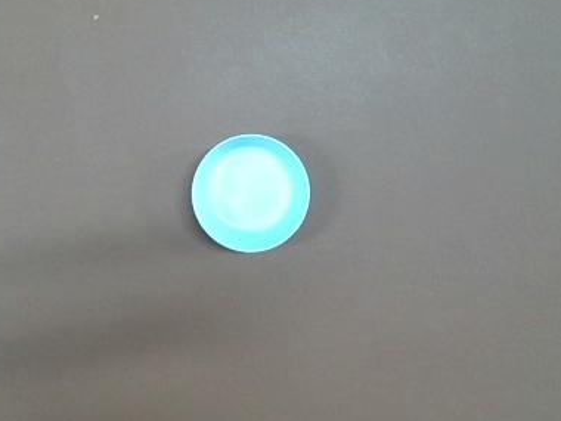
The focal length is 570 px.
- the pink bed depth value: Pink bed not found.
- depth of the blue bowl: 24.5 inches.
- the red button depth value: Red button not visible.
